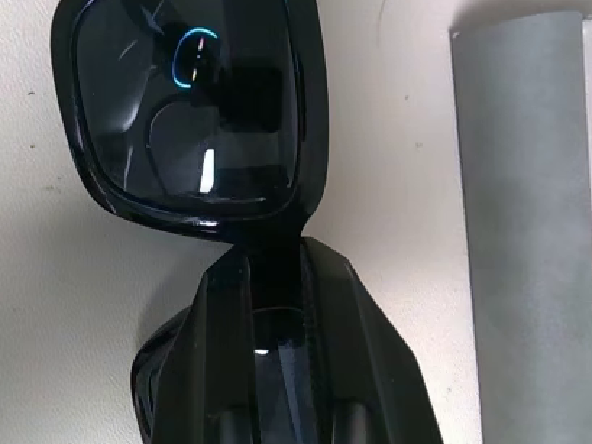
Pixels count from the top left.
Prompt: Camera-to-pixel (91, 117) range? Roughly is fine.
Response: It's about 12 cm away.

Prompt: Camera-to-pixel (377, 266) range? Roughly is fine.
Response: It's about 16 cm away.

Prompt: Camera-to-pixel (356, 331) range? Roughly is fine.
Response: It's about 10 cm away.

